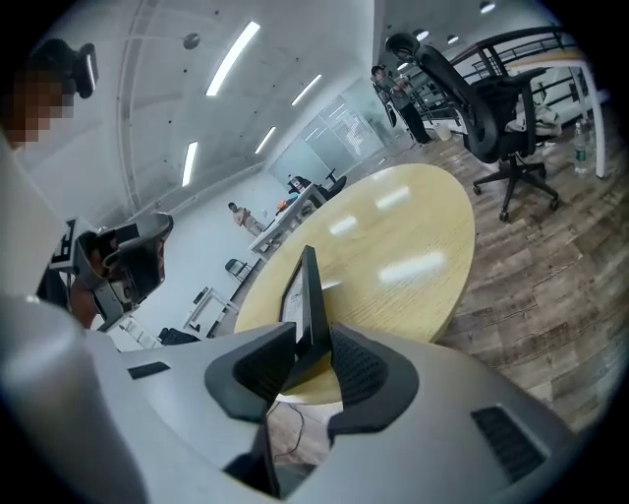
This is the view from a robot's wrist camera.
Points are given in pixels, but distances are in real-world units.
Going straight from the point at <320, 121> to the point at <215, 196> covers 446 cm.
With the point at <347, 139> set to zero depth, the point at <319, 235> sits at -406 cm.
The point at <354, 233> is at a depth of 27 cm.
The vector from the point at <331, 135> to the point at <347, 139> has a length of 58 cm.
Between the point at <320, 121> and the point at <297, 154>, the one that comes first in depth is the point at <320, 121>.
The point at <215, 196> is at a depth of 429 cm.
